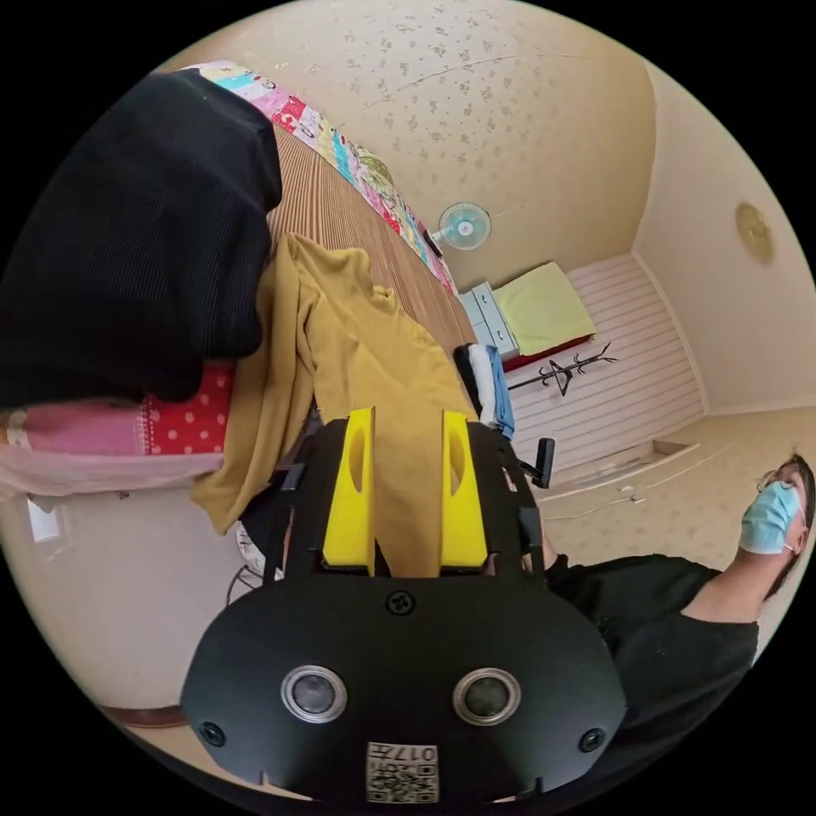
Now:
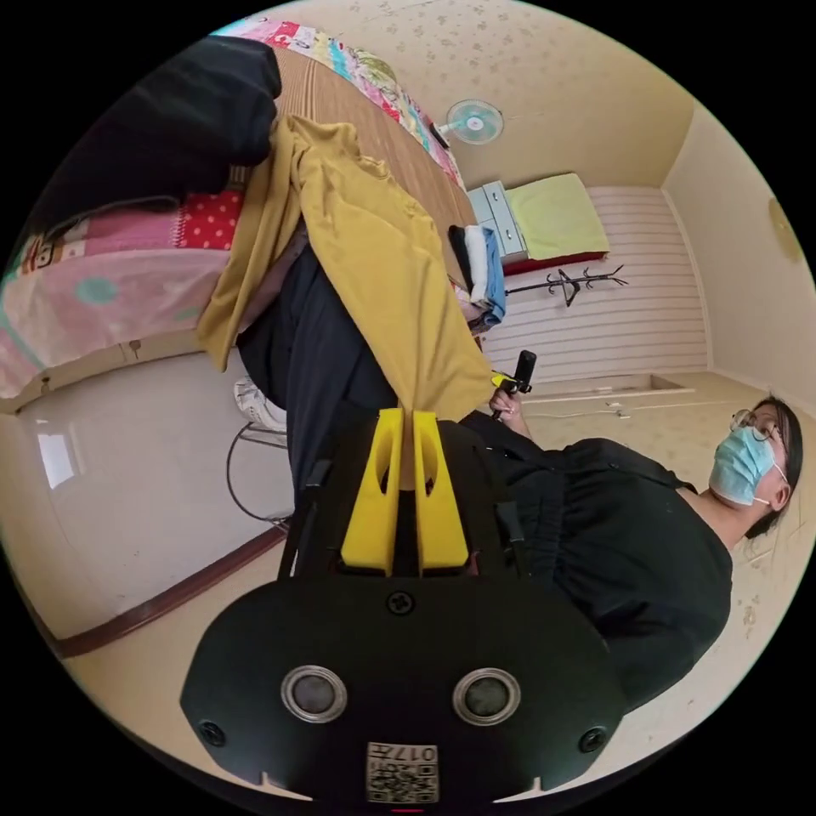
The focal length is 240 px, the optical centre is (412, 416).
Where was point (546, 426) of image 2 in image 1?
[563, 530]
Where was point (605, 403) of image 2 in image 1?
[616, 489]
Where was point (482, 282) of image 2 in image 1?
[490, 404]
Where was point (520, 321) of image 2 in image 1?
[519, 416]
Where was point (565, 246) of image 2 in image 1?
[554, 336]
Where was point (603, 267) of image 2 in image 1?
[591, 349]
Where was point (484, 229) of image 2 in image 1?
[488, 347]
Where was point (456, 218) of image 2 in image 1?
[458, 336]
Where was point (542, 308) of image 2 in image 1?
[538, 401]
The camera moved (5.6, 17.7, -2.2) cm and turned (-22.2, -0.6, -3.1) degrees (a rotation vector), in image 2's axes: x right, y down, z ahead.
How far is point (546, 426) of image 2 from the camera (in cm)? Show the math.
In image 1: (563, 530)
Lens distortion: too large to triangulate
Depth ≈ 136.3 cm
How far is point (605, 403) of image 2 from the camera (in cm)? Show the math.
In image 1: (616, 489)
Lens distortion: too large to triangulate
Depth ≈ 149.9 cm
